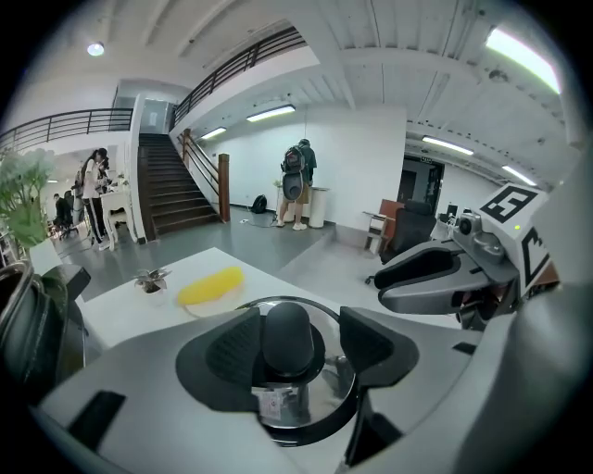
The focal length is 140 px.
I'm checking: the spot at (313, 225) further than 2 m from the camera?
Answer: Yes.
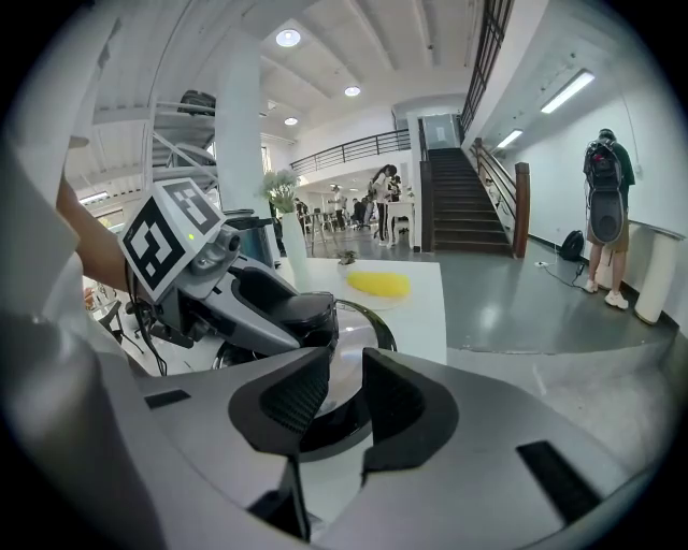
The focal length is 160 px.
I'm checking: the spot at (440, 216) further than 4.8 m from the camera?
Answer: No.
